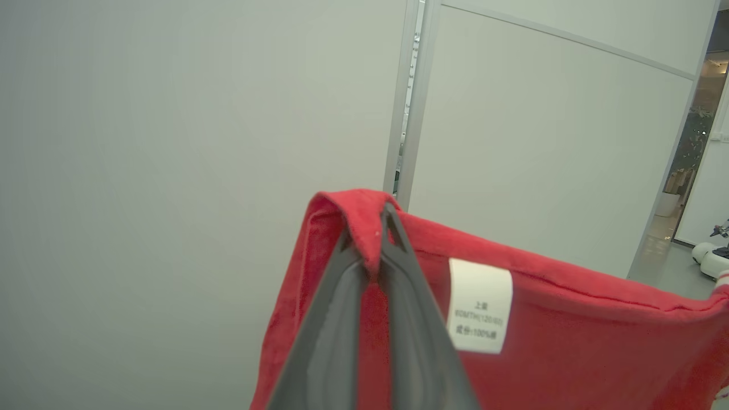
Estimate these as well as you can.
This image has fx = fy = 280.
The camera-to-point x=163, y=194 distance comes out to 0.57 meters.
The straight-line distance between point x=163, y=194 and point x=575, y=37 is 1.20 meters.
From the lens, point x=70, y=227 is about 0.53 meters away.
